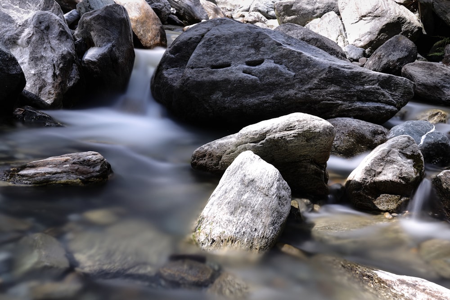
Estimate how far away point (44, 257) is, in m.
2.072
